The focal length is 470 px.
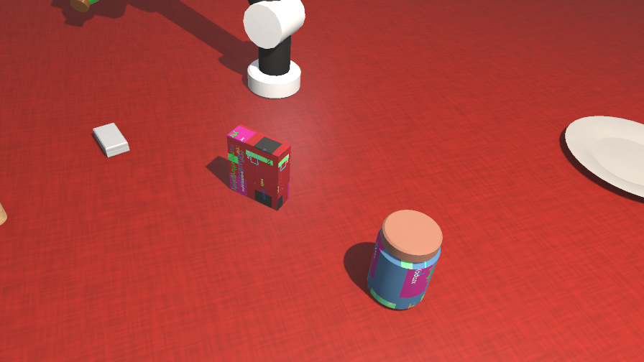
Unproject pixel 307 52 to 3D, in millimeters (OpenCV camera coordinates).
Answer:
(-29, -254, 919)

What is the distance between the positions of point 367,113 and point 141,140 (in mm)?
355

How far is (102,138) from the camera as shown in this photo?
645 millimetres

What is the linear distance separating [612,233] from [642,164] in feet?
0.62

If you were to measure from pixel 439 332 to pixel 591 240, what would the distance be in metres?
0.26

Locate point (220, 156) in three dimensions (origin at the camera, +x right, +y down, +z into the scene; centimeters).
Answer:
(-14.5, -3.5, 66.2)

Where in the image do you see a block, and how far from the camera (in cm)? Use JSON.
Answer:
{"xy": [111, 139], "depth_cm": 64.4}

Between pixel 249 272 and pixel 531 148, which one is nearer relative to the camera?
pixel 249 272

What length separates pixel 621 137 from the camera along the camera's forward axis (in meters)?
0.77

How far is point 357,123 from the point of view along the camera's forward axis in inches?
29.48

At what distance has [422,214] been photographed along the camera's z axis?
1.551 feet

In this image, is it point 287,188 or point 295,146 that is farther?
point 295,146

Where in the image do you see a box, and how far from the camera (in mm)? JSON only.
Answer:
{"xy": [259, 166], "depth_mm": 558}

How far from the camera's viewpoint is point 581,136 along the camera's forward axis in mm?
753

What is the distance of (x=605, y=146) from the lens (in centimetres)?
75.0

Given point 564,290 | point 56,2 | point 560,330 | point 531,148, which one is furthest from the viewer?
point 56,2

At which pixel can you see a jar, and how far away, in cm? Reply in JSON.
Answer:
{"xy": [404, 258], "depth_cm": 44.2}

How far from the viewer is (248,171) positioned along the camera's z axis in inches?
22.58

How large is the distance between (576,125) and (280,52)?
0.50m

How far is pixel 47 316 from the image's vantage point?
0.46m
